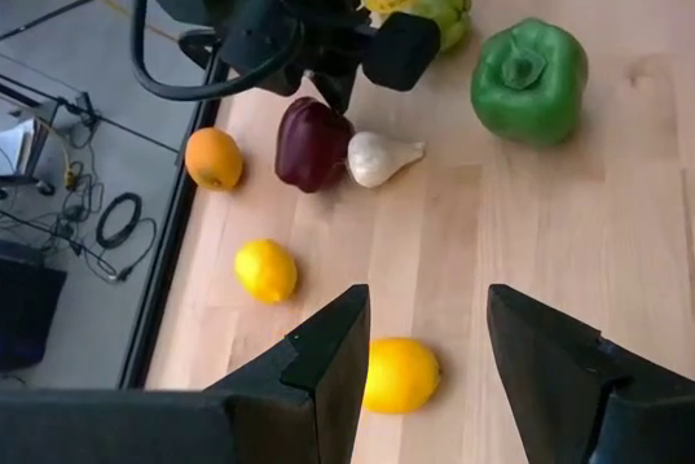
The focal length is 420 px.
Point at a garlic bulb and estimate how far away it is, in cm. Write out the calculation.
Position in the image: (381, 154)
Endpoints: (379, 184), (388, 137)
Size in pixels = √((388 - 379)² + (184 - 137)²) = 48 px
Real size ≈ 4.2 cm
Depth = focal length × real size / size in pixels = 420 × 4.2 / 48 = 36.8 cm
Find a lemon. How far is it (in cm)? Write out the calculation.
Position in the image: (265, 265)
Endpoints: (243, 247), (290, 293)
Size in pixels = √((290 - 243)² + (293 - 247)²) = 66 px
Real size ≈ 6.0 cm
Depth = focal length × real size / size in pixels = 420 × 6.0 / 66 = 38.2 cm
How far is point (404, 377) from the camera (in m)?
0.28
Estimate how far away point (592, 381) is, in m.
0.06
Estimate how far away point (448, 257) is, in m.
0.34
